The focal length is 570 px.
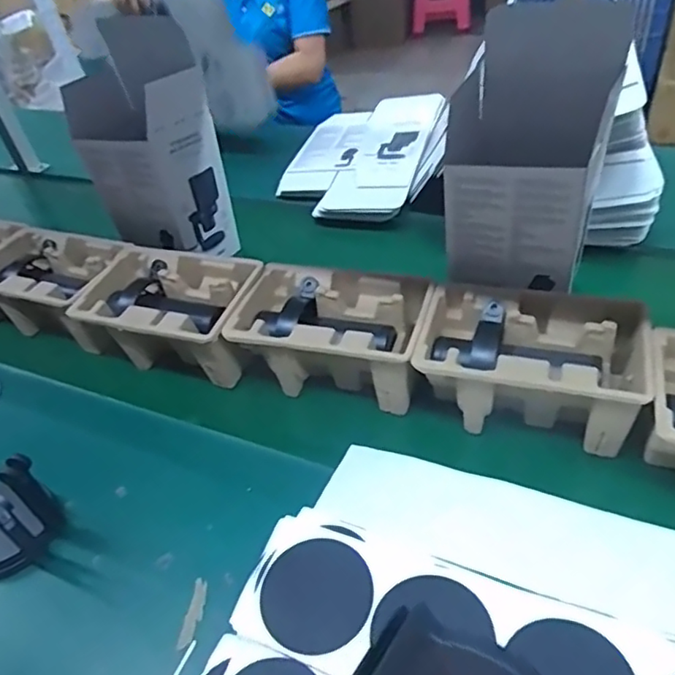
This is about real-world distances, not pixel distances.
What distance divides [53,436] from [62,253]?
290 millimetres

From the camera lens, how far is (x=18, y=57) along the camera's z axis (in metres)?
2.347

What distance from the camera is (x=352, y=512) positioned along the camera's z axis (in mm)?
566

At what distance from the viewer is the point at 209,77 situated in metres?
1.126

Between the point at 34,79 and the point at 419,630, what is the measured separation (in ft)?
9.218

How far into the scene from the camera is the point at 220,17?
109.0 cm

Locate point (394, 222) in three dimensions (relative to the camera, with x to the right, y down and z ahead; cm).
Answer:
(9.9, -19.8, 98.4)

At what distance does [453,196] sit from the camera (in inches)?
25.77

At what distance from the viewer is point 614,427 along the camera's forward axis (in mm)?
559

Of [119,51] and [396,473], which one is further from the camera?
[119,51]

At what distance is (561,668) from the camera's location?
1.380 ft

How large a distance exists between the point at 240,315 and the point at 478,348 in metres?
0.282

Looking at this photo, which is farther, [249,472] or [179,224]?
[179,224]

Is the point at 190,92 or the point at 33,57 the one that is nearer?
the point at 190,92

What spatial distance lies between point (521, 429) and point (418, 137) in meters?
0.712

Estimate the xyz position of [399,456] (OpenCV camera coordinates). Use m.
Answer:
(0.067, 0.129, 0.620)

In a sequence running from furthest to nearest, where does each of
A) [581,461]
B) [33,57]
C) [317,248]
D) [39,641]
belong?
[33,57], [317,248], [581,461], [39,641]

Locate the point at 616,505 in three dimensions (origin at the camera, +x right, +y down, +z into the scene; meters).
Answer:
(0.281, 0.170, 0.578)

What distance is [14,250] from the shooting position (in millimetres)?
884

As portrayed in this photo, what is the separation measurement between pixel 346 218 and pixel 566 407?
1.790 feet

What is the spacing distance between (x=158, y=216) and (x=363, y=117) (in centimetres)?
62.7

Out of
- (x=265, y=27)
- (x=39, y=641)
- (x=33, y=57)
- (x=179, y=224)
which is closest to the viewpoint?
(x=39, y=641)

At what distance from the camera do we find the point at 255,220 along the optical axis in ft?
3.470
